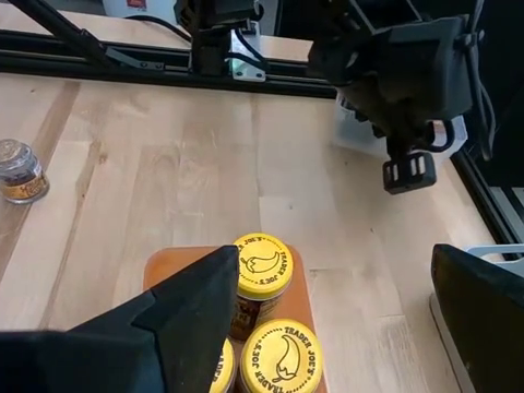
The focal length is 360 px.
lateral offset of the spice jar near (10, 163) from the gripper fingers? (Unit: cm)
28.3 cm to the left
Measured only along the gripper's pointing direction, how far away from the fingertips is the spice jar near (10, 163)? (Unit: cm)
about 21.9 cm
